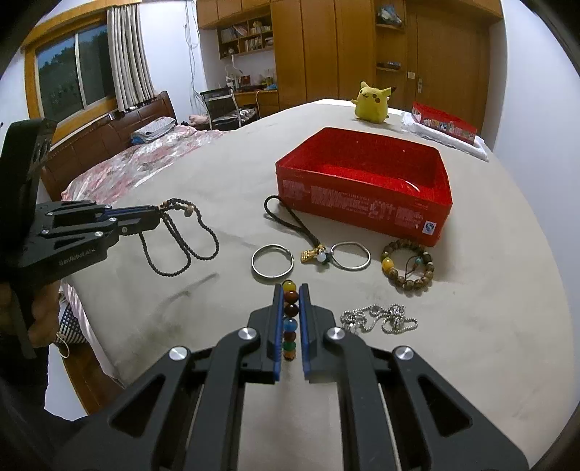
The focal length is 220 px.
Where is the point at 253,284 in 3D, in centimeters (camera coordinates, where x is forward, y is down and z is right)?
(23.5, 5.1, -4.0)

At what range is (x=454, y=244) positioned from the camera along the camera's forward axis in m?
0.255

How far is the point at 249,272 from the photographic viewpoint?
0.812 ft

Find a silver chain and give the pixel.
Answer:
(377,319)

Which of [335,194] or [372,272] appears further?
[335,194]

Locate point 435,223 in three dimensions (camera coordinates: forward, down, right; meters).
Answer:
(0.233, -0.018, 0.179)

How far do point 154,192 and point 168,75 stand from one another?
9.125 feet

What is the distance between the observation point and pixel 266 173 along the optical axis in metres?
0.422

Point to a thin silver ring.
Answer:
(350, 256)

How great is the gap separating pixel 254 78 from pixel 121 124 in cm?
203.0

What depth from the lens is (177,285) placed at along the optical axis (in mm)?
238

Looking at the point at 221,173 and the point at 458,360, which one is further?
the point at 221,173

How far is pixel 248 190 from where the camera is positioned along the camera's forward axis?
382 millimetres

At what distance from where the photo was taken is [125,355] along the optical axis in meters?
0.168

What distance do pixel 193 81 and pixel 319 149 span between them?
3072 mm

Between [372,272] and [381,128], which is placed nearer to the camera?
[372,272]

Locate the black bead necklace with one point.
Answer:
(181, 232)

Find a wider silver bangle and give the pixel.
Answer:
(272,261)

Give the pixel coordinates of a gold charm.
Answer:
[311, 253]

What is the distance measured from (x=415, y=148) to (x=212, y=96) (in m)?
2.470

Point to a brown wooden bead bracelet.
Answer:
[407,266]

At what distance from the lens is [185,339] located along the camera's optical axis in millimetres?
188

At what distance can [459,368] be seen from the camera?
0.138 metres
